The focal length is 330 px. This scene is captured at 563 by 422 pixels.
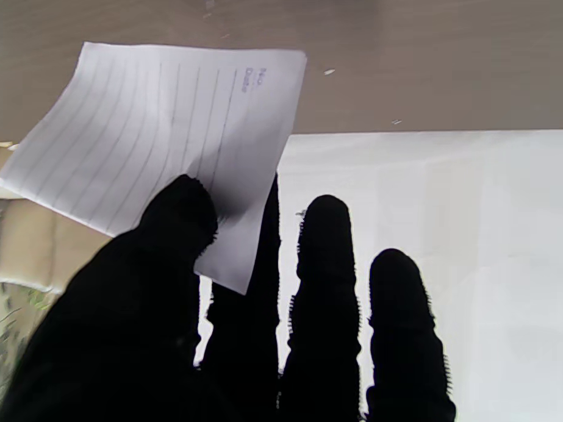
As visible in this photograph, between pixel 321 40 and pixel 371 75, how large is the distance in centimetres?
5.9

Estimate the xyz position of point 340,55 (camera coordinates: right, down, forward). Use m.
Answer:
(0.042, -0.114, 0.254)

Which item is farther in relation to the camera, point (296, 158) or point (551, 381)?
point (296, 158)

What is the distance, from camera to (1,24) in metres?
0.244

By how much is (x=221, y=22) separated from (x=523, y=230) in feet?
1.058

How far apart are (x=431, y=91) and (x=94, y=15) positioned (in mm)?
269

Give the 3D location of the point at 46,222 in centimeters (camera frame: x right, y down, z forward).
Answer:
(-53.6, 2.5, 70.4)

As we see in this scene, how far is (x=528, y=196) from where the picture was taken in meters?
0.339

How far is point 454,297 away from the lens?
0.344 meters

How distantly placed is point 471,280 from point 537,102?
0.538 feet

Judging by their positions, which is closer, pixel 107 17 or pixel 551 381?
pixel 107 17

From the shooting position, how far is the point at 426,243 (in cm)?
36.2

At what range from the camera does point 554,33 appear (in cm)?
21.1

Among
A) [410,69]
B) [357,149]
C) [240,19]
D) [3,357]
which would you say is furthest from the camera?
[3,357]

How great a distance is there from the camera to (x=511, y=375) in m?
0.317

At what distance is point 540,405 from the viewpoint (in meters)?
0.306

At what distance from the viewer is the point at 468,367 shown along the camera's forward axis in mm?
329

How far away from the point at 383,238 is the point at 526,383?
17.3cm

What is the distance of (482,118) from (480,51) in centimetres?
11.4

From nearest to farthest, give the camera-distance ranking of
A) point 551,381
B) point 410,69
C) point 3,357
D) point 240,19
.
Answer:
point 240,19 → point 410,69 → point 551,381 → point 3,357

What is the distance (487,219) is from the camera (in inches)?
13.69

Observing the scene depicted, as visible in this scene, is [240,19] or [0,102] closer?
[240,19]

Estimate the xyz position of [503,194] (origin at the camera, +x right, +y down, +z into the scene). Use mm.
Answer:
(213, -16, 347)
